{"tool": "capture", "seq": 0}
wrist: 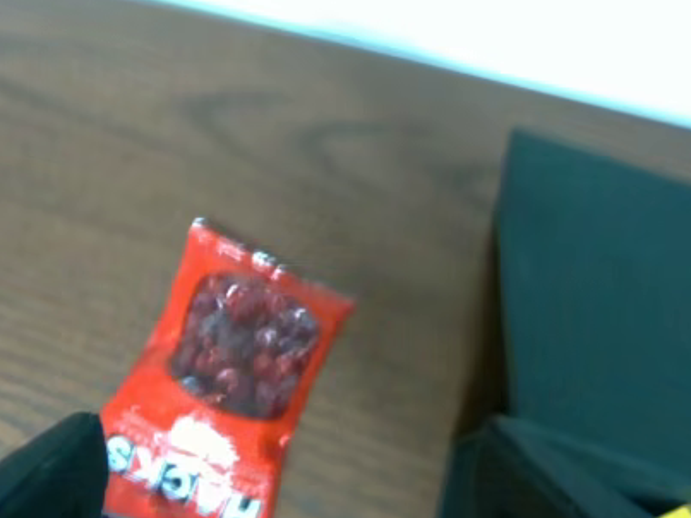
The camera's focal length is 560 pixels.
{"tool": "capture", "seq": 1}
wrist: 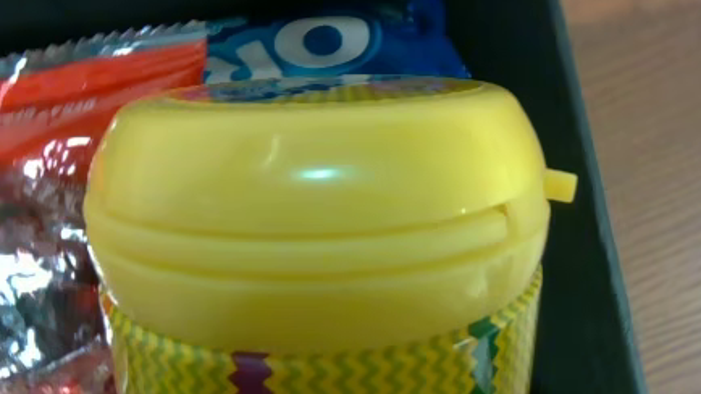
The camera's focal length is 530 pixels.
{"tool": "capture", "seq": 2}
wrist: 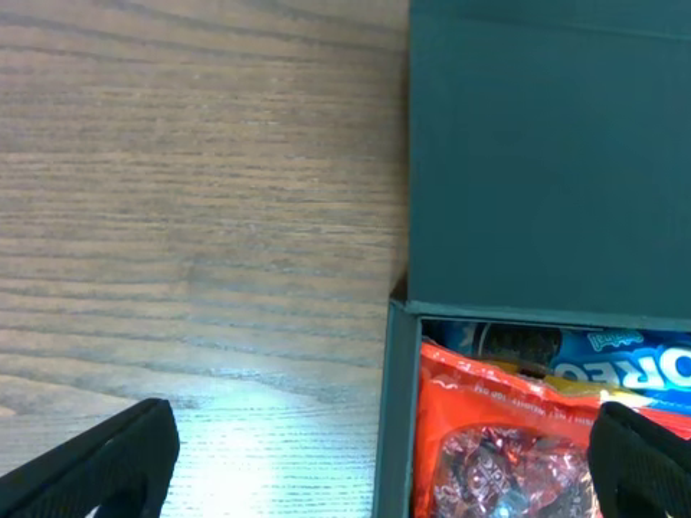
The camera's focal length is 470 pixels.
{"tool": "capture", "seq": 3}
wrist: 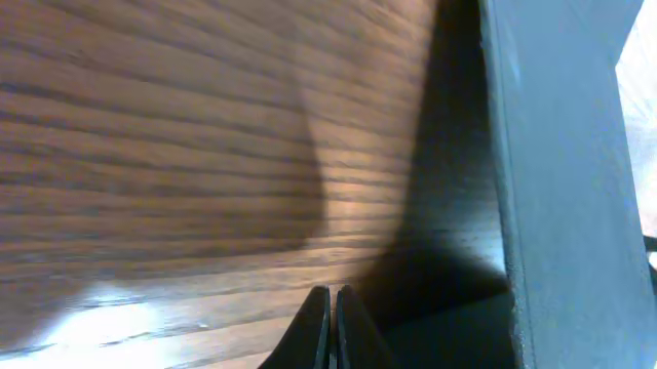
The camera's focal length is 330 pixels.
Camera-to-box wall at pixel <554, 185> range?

Around 10.4 centimetres

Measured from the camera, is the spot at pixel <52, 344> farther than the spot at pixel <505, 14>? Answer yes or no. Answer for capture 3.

No

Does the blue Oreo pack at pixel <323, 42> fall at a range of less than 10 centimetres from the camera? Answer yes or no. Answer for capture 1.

No

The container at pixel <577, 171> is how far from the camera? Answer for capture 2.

Around 21.0 centimetres

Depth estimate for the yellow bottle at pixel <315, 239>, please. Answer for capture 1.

Around 5.0 centimetres

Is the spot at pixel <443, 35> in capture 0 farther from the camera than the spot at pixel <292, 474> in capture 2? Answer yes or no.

Yes

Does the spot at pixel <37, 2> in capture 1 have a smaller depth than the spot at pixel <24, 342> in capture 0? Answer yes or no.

Yes

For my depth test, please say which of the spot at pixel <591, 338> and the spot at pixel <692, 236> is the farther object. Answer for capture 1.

The spot at pixel <692, 236>

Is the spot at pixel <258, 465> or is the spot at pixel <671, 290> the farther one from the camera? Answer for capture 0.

The spot at pixel <671, 290>

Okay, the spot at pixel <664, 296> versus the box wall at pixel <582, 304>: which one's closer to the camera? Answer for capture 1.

The box wall at pixel <582, 304>

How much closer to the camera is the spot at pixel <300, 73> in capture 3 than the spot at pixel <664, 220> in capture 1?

13.2 centimetres

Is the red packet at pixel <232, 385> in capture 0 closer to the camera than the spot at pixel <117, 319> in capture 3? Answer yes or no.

No

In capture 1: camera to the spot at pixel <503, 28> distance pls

Around 14.7 centimetres

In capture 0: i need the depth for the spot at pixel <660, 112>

Around 47.3 centimetres

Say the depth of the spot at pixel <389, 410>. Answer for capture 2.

Around 23.3 centimetres

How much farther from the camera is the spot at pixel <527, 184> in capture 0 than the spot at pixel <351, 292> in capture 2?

16.2 centimetres

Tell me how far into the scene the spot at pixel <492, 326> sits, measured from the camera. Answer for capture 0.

Around 37.6 centimetres

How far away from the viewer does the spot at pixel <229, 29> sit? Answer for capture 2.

Around 26.3 centimetres

